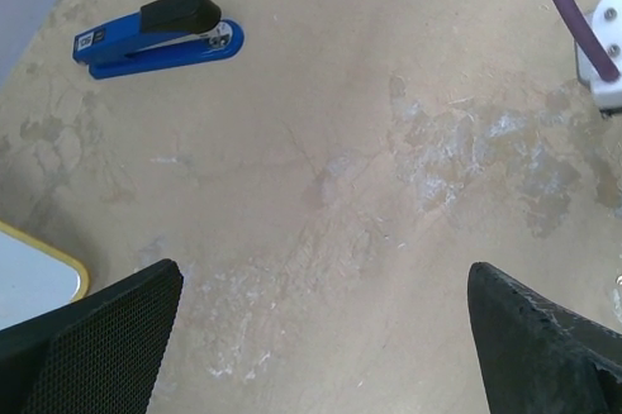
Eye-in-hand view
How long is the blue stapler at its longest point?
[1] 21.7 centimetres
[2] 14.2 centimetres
2
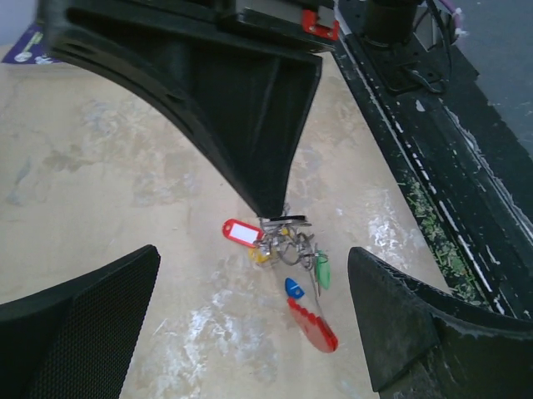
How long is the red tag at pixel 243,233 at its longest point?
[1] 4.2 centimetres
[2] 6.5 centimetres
1
